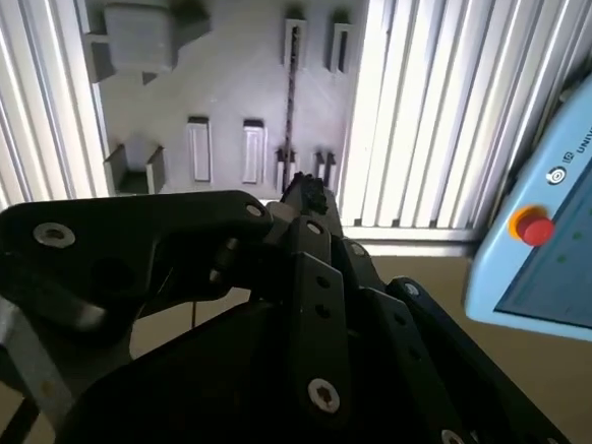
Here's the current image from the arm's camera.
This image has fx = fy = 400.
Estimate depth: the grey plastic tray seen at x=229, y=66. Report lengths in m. 0.322 m
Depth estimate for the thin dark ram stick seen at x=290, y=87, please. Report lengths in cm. 33.2 cm
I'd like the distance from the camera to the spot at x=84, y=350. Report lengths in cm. 6.6 cm
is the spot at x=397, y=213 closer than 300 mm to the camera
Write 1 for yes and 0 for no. 0
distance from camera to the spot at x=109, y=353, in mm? 67 mm
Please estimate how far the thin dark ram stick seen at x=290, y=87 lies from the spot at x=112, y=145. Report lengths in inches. 6.4 in
